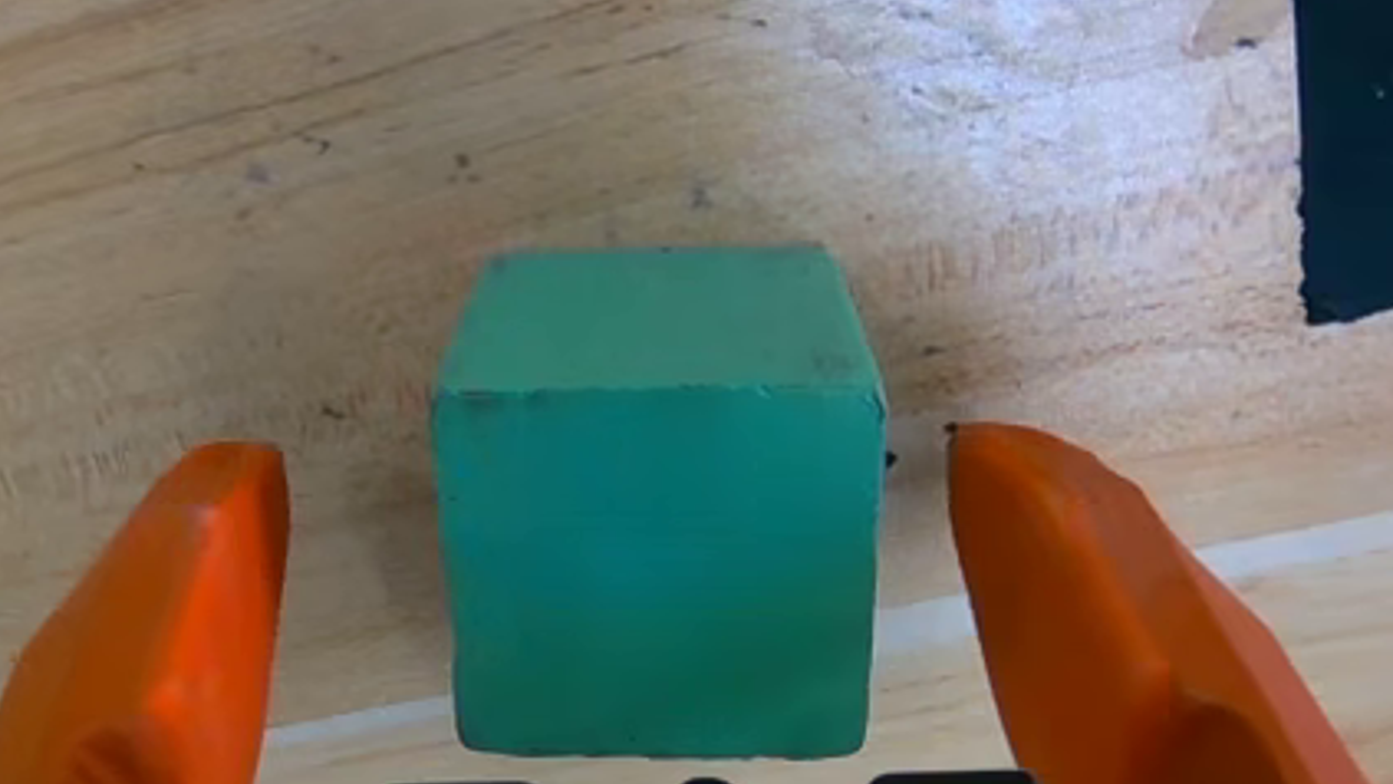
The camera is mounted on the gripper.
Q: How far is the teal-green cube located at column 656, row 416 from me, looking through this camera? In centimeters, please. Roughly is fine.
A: 11cm or so.
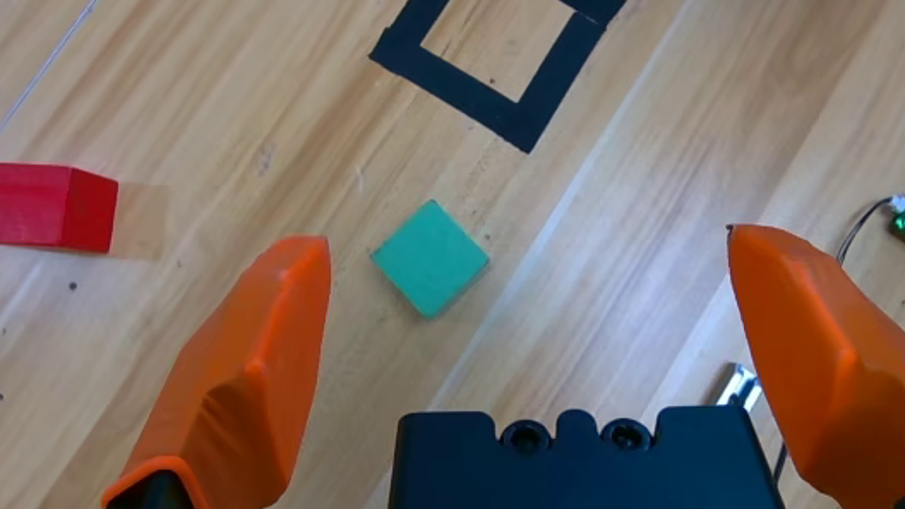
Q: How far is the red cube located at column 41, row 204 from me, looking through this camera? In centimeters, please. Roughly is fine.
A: 32cm or so.
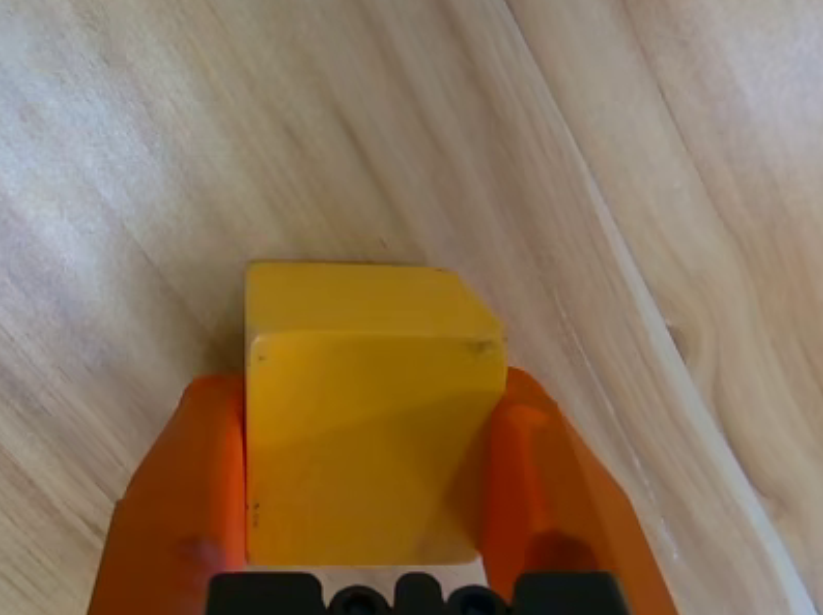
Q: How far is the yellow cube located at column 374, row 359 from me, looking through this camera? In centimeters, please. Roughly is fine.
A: 12cm or so.
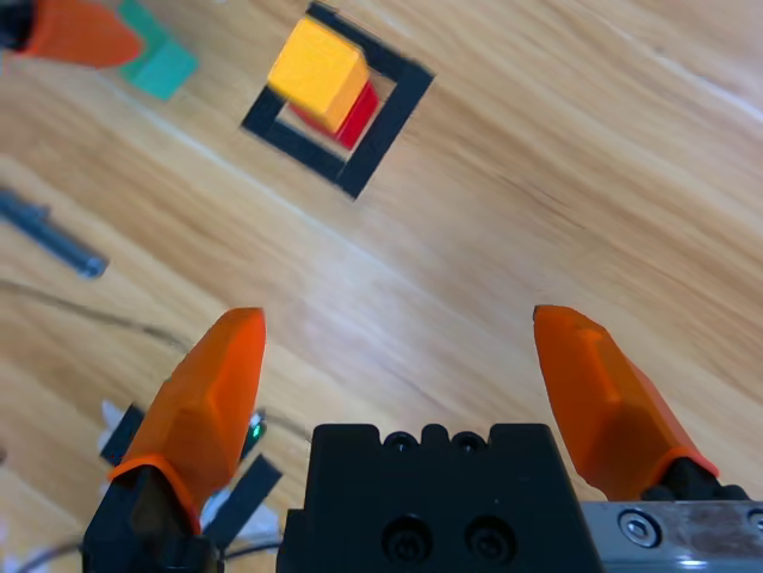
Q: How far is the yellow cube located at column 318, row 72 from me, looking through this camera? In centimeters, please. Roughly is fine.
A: 25cm or so.
